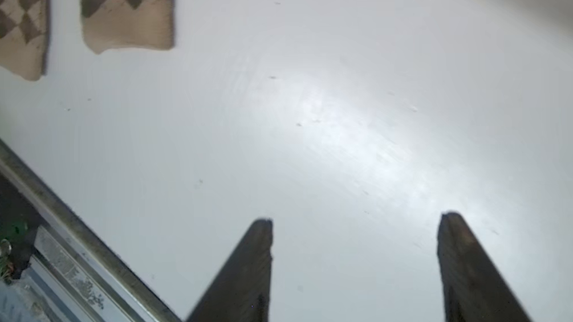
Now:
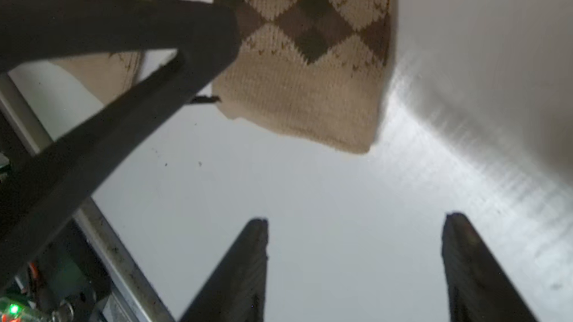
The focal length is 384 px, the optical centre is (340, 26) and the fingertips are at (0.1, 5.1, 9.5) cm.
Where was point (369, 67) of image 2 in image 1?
[160, 1]
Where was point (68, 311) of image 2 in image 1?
[7, 246]
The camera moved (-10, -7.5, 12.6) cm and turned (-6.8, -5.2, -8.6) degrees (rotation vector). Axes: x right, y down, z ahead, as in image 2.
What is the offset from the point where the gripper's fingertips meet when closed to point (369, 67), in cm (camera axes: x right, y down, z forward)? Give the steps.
Match in image 1: (160, 1)
Lens distortion: small
Without the rotation = (160, 1) rotated by (6.8, 5.2, 8.6) degrees = (207, -67)
Parallax in x = 207 - 369 = -162 px
Pixels from centre = 207 - 340 = -133 px
Depth = (focal length · move right - pixels from centre · move ahead) / parallax = (384 · (-10) - (-133) · 12.6) / (-162) = (-3840 - (-1675.8)) / (-162) = -2164.2 / (-162) = 13.4 cm
Right of the camera = (x - centre x) · depth / focal length = (369 - 340) · 13.4 / 384 = 1.0 cm
Down from the camera = (y - centre y) · depth / focal length = (67 - 26) · 13.4 / 384 = 1.4 cm
From the fingertips = (right, down, depth) - fingertips = (1.0, 1.4, 13.4) - (0.1, 5.1, 9.5) = (0.9, -3.7, 3.9) cm
Between the fingers? no
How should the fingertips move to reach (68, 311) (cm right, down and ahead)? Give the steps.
Match in image 1: (7, 246)
Lens distortion: small
Without the rotation = (7, 246) rotated by (6.8, 5.2, 8.6) degrees = (56, 134)
Parallax in y = 134 - 311 = -177 px
Pixels from centre = 134 - 26 = 108 px
Depth = (focal length · move down - pixels from centre · move ahead) / parallax = (384 · (-7.5) - 108 · 12.6) / (-177) = (-2880 - 1360.8) / (-177) = -4240.8 / (-177) = 24.0 cm
Right of the camera ≈ -17.1 cm
Down from the camera ≈ 16.7 cm
From the fingertips = (right, down, depth) - fingertips = (-17.1, 16.7, 24.0) - (0.1, 5.1, 9.5) = (-17.2, 11.6, 14.5) cm
Between the fingers? no
